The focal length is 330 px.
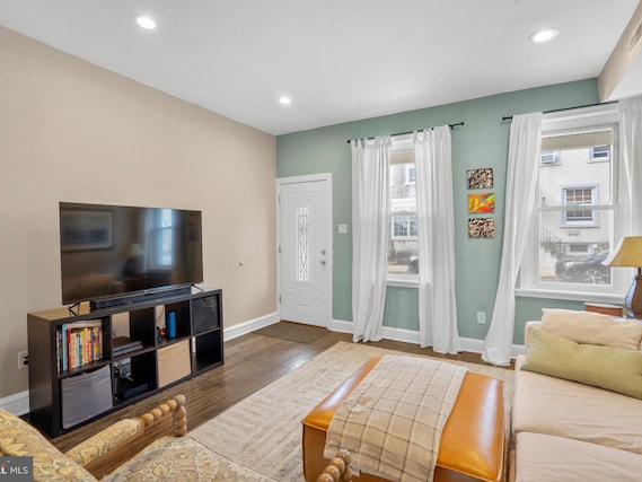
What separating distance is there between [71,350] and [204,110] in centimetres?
283

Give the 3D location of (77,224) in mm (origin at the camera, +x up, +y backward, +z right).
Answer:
(124, -2412, -1782)

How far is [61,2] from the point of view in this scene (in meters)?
2.10

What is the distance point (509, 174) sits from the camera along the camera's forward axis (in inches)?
136

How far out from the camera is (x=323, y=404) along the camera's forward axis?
1.81 meters

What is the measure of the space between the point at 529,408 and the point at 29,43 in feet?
13.5

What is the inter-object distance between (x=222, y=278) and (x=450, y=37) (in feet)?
11.1

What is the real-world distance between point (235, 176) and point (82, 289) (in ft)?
7.69

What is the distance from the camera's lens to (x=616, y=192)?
3.21 meters

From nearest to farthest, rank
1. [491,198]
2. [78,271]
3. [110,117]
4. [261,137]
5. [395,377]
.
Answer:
[395,377]
[78,271]
[110,117]
[491,198]
[261,137]

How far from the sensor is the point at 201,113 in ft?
12.7

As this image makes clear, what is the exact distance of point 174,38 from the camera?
250 cm

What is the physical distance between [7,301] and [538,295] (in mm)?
4613

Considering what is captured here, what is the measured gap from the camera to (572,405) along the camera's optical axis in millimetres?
1740

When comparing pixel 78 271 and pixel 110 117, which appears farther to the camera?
pixel 110 117

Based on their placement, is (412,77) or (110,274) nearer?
(110,274)

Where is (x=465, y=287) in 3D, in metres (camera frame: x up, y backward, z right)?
(-0.52, -3.80, 1.63)

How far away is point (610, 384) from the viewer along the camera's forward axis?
1878mm

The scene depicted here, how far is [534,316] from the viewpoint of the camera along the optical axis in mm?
3484

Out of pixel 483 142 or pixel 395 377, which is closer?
pixel 395 377

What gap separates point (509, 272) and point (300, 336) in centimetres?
254

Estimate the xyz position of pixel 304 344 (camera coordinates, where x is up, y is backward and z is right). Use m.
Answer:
(-1.25, -4.03, -0.21)

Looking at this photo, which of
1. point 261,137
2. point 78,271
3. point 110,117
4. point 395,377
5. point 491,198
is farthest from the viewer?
point 261,137
